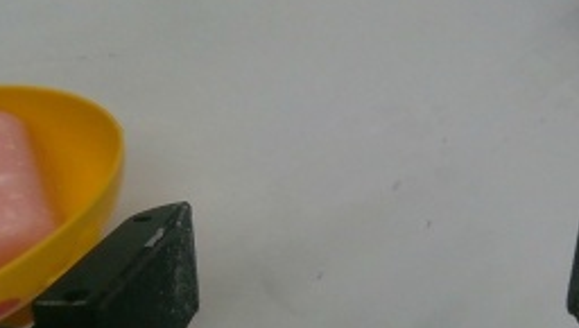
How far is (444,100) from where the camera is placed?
0.240m

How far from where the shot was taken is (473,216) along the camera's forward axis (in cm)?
20.1

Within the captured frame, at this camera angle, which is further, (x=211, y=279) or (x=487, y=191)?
(x=487, y=191)

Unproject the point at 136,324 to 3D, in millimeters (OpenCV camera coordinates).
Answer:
(-22, 24, 73)

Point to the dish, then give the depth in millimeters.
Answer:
(87, 159), 167 millimeters

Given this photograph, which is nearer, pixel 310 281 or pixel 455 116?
pixel 310 281

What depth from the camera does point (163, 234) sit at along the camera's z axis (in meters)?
0.085

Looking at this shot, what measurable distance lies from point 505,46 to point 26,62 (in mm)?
245

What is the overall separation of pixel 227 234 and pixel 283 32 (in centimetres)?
12.3

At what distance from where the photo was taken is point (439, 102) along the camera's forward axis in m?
0.239

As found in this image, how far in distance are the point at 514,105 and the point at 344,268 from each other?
0.126 meters

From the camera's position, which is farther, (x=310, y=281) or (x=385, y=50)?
(x=385, y=50)

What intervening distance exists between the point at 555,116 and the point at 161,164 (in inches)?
7.42

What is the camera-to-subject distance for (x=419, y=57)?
25.9 centimetres

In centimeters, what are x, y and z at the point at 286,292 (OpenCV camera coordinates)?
(-0.1, 4.8, 18.1)

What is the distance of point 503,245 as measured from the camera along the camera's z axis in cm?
19.2

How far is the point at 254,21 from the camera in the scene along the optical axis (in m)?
0.273

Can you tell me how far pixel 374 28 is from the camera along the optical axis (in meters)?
0.272
